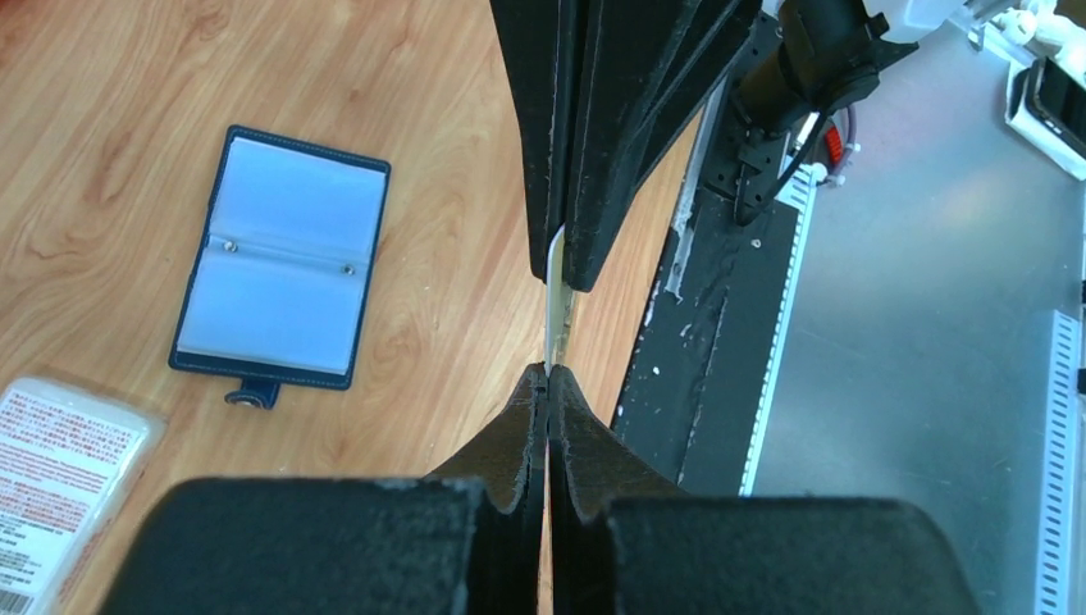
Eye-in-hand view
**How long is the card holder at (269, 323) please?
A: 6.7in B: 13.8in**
A

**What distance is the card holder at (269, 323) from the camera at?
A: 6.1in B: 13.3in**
B

